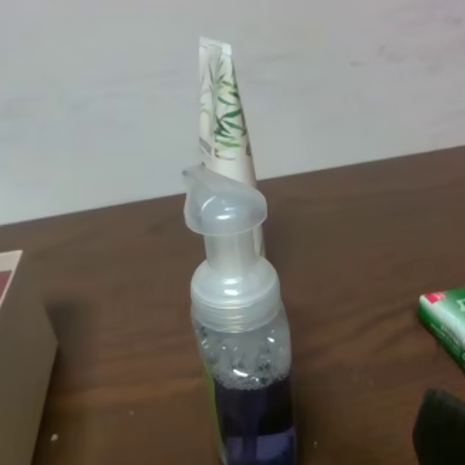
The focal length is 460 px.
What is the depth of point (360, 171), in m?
0.61
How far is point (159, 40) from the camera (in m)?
0.51
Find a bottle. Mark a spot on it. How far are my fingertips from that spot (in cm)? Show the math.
Where the fingertips would meet: pixel (185, 423), depth ≈ 9.5 cm
Bottle: pixel (236, 300), depth ≈ 19.5 cm
Ahead = object depth - fingertip depth = 19.5 - 9.5 = 10.0 cm
Right of the fingertips ≈ 2.1 cm
Down from the fingertips ≈ -1.5 cm
Total distance = sqrt(ahead^2 + right^2 + down^2) = sqrt(10.0^2 + 2.1^2 + (-1.5)^2) = 10.3 cm
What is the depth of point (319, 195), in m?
0.56
